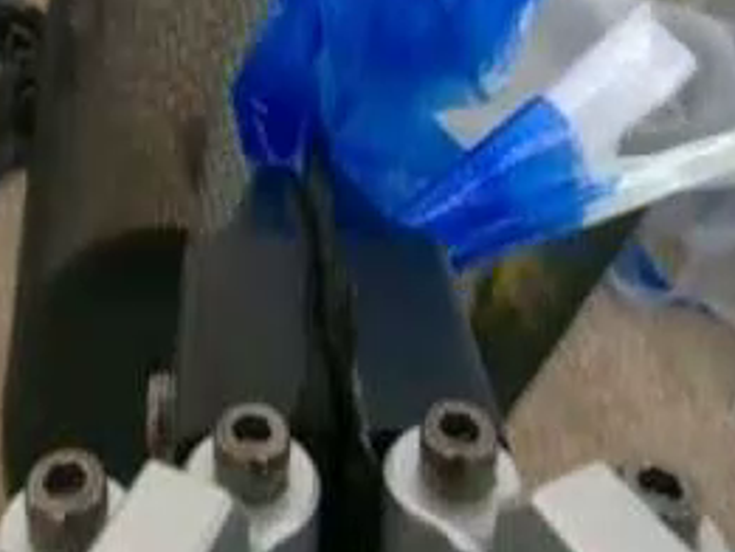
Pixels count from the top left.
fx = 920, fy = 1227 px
* **the point at (353, 336) camera depth:** 103 mm
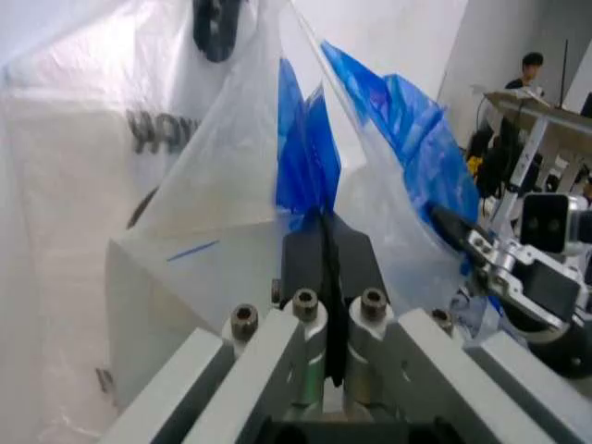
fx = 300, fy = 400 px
* **the point at (532, 261) camera depth:** 246 mm
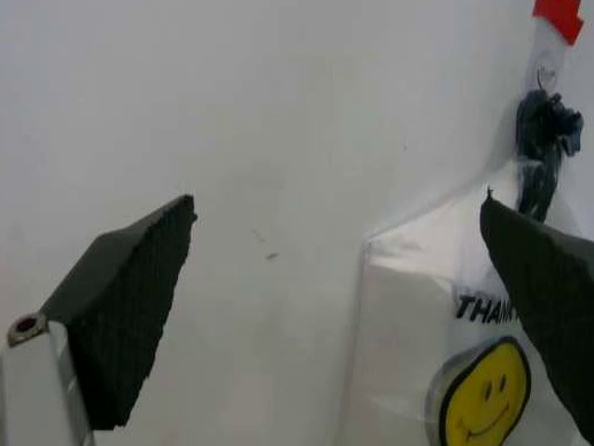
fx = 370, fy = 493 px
* **the point at (117, 51) camera depth:** 296 mm
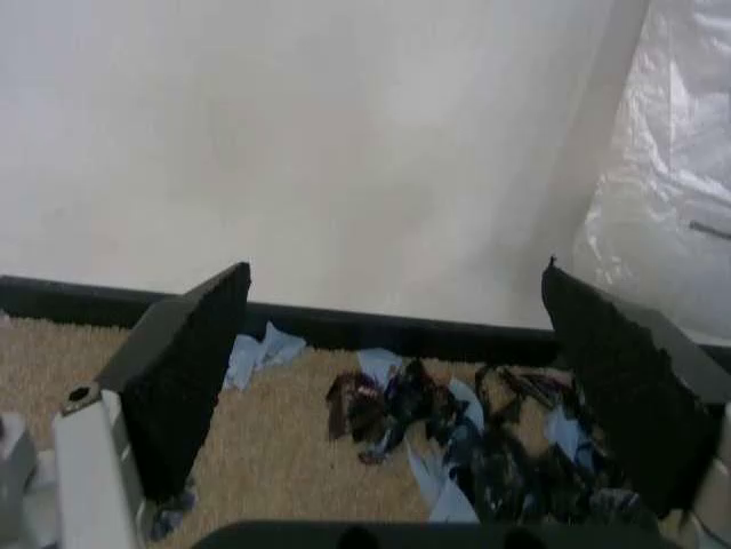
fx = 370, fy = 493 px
* **the point at (288, 223) camera depth:** 357 mm
